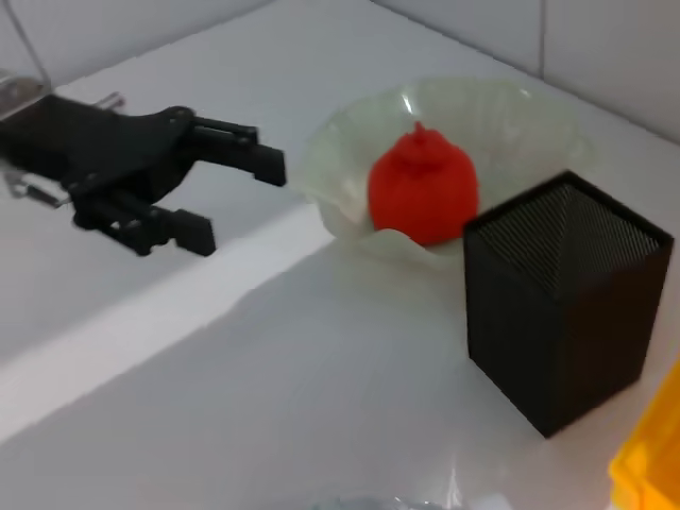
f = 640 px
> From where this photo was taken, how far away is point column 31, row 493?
378mm
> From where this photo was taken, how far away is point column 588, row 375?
338mm
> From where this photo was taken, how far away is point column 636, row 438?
271mm
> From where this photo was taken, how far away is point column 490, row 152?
541mm
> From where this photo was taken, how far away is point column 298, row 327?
444mm
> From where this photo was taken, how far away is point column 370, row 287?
463mm
